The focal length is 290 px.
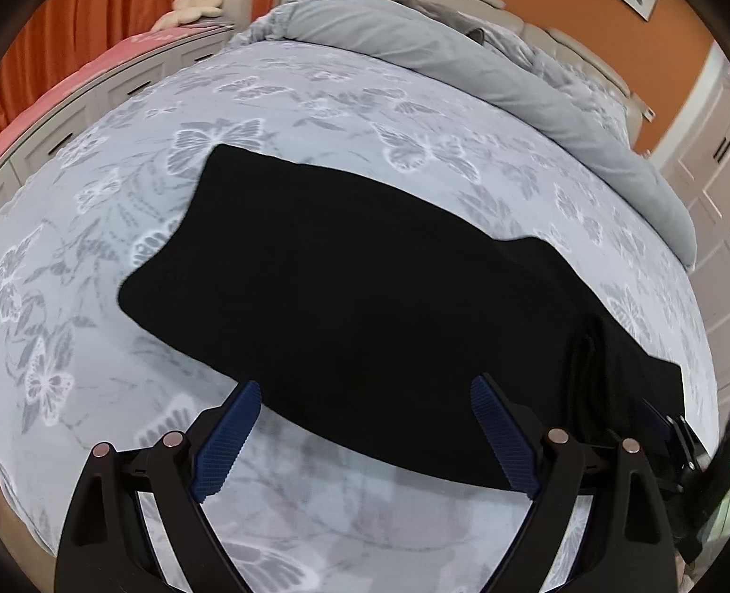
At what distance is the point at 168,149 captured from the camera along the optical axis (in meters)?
0.26

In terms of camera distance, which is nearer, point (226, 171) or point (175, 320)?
point (175, 320)

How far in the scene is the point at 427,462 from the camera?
15.3 cm

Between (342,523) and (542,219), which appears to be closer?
(342,523)

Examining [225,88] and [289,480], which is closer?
[289,480]

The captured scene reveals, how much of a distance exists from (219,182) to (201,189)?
0.02m

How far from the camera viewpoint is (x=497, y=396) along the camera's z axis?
0.09 meters

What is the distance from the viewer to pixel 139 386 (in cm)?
14.2

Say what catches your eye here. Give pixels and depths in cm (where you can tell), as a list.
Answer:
- rolled grey duvet [484,79]: 57.7 cm
- grey butterfly-print sheet [106,253]

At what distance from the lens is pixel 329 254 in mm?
200

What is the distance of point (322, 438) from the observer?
159mm

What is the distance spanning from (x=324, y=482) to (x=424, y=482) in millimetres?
64

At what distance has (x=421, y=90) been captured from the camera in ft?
1.72

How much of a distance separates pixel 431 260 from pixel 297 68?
54.8 cm

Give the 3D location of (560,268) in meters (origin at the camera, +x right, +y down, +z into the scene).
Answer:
(0.201, -0.029, 0.249)

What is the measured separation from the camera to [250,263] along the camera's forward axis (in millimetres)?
186

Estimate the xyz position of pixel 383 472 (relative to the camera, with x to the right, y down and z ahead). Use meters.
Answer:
(0.011, 0.108, 0.155)

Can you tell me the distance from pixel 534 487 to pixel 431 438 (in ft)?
0.36
